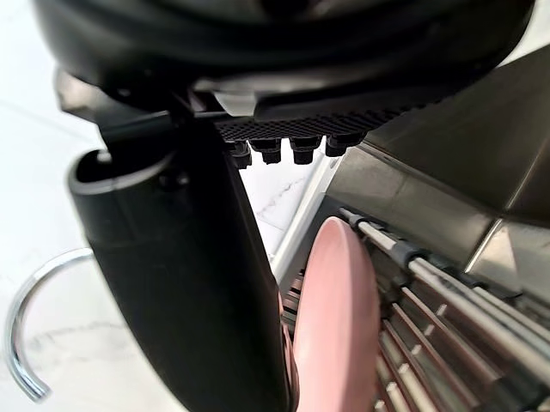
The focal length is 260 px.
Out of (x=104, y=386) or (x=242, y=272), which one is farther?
(x=104, y=386)

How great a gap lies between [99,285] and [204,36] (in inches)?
21.34

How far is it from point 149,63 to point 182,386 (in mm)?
70

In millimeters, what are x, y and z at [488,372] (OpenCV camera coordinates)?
(71, 56, 89)

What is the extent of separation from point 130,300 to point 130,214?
19mm

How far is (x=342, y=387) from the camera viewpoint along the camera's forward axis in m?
0.124

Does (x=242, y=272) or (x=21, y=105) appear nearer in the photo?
(x=242, y=272)

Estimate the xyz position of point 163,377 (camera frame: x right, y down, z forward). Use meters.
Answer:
(-0.027, 0.039, 0.061)

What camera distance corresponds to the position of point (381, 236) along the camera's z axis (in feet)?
0.618

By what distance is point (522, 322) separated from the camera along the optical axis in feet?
0.287

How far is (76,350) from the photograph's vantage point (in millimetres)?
477

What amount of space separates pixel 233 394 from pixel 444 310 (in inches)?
3.84

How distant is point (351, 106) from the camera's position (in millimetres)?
69

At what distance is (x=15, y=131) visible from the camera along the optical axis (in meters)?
0.412

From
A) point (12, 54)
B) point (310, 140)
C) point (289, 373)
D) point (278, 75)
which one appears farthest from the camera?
point (12, 54)

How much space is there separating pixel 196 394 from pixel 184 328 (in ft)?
0.065

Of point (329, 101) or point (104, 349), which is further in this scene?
point (104, 349)

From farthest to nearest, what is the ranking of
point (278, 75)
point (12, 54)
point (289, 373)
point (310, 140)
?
point (12, 54) > point (310, 140) > point (289, 373) > point (278, 75)

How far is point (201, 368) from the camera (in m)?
0.060

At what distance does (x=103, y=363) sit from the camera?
1.586 ft

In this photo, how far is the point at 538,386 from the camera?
7.5 centimetres

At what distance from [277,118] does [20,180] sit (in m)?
0.555

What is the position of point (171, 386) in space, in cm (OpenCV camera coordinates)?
(-2.6, 4.2, 6.2)
